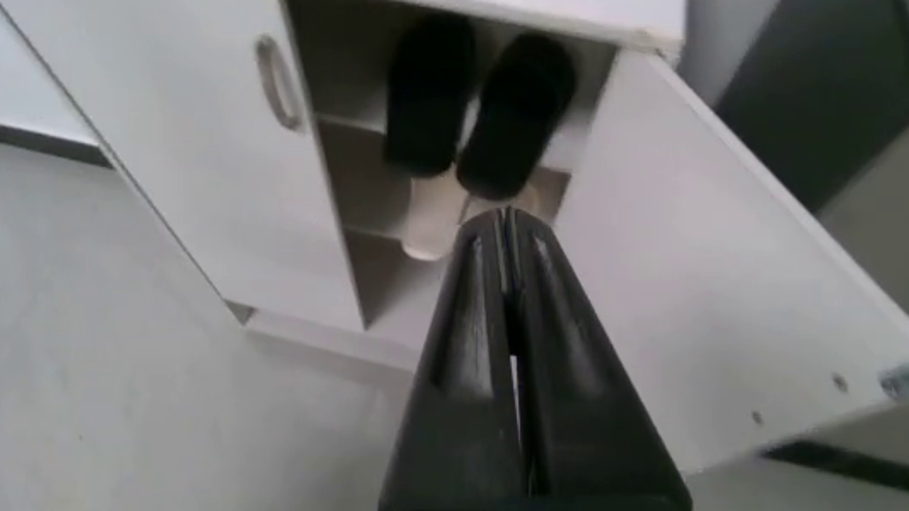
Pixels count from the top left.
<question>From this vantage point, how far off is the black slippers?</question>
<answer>66.3 cm</answer>
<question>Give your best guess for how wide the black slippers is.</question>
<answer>9.3 cm</answer>
